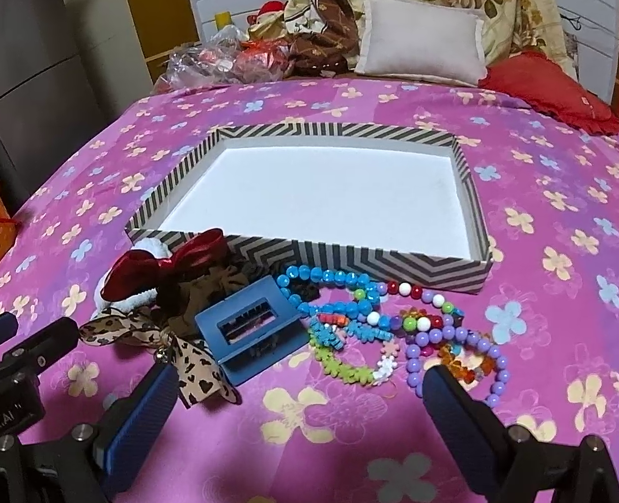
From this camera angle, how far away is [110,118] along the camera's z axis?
146.4cm

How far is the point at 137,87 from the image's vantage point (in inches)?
51.93

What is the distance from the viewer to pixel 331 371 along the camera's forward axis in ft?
0.620

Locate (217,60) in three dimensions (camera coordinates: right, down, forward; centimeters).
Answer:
(-30.3, -66.3, 89.2)

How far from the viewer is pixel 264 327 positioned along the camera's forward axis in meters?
0.190

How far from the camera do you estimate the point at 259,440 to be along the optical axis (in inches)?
6.46

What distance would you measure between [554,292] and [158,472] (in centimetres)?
33.9

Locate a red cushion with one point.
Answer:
(551,88)

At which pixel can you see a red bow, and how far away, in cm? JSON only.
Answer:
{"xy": [179, 261], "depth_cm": 21.3}

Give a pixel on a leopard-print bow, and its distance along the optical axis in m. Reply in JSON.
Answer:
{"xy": [149, 333], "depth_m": 0.206}

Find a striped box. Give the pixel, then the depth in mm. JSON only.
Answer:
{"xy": [312, 256], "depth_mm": 236}

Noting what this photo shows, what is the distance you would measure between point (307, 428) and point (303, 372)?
39mm

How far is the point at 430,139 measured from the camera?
0.362m

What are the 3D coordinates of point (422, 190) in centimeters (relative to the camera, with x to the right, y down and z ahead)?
(12.3, -6.8, 32.0)

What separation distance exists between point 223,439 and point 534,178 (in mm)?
453

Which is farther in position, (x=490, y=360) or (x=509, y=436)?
(x=490, y=360)

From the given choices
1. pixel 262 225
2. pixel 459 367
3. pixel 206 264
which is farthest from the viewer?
pixel 262 225

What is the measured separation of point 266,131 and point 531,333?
1.291 feet

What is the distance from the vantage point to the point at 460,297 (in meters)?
0.222

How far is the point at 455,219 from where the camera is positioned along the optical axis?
284mm

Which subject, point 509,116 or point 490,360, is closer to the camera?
point 490,360
